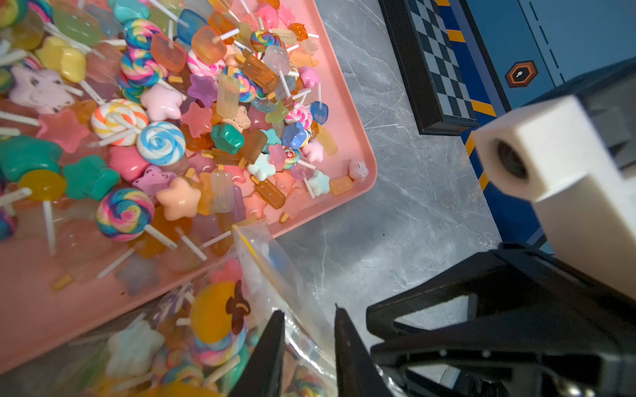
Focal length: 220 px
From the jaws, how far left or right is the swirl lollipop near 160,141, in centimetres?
9 centimetres left
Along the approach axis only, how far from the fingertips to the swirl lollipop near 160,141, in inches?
3 inches
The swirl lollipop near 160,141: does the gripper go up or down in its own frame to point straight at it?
up
